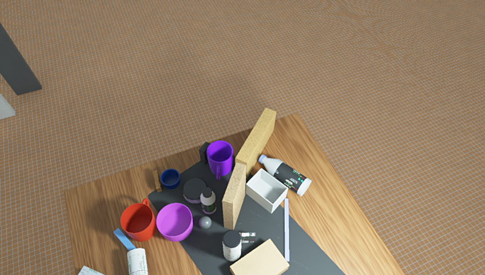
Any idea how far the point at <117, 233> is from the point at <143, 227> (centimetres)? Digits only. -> 7.9
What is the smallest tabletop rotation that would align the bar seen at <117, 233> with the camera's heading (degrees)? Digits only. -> 48
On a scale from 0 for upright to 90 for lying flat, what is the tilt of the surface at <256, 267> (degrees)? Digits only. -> 90
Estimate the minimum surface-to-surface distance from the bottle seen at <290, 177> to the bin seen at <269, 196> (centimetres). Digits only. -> 2.0
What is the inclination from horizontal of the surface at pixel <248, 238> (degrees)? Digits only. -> 89
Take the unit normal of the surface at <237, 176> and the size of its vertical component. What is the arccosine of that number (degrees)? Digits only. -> 0
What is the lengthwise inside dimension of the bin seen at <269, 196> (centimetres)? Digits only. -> 11.0
